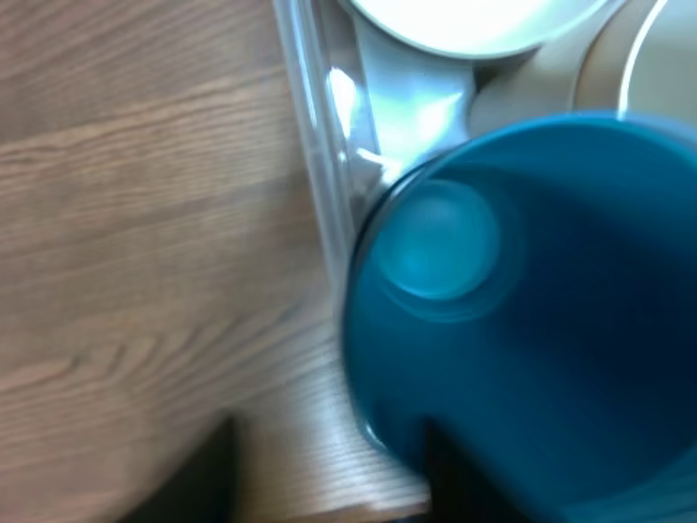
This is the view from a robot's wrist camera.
Report the depth value at point [218, 346]. (Unit: mm) A rough figure will do.
Answer: 360
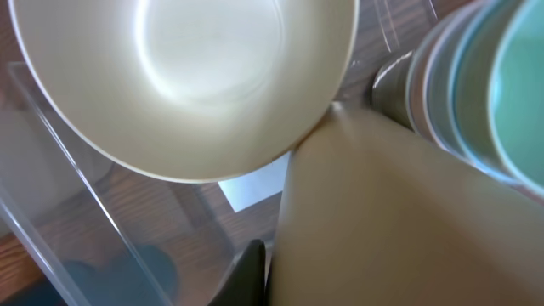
Report the depth value at point [240, 40]. (Unit: mm) A rough figure will do.
Answer: 193
